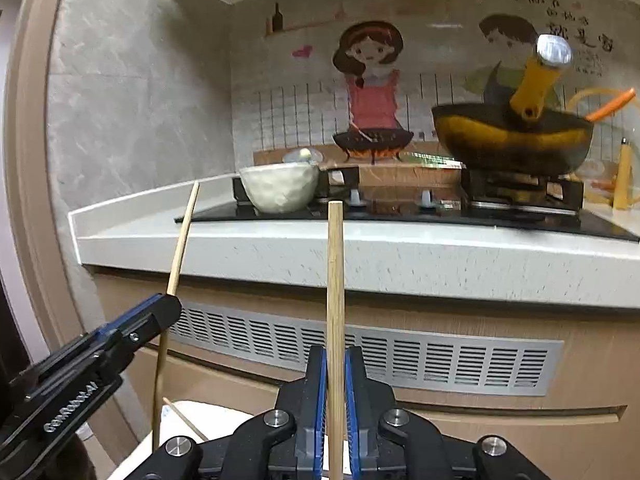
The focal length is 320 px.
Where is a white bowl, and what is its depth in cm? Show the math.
Position in the image: (280, 186)
Edges: (246, 191), (316, 184)
Apparent size = √((316 - 246)² + (191 - 184)²) = 70 px
Physical size ≈ 9.8 cm
Distance = focal length × physical size / apparent size = 320 × 9.8 / 70 = 44.8 cm
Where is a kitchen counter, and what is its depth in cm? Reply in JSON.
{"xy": [388, 251], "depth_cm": 28.9}
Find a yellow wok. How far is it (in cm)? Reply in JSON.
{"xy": [513, 138], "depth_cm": 36.7}
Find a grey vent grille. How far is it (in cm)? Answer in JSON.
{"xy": [440, 361], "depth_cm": 33.7}
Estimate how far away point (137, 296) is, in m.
0.483
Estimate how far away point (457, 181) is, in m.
0.768
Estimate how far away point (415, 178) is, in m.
0.801
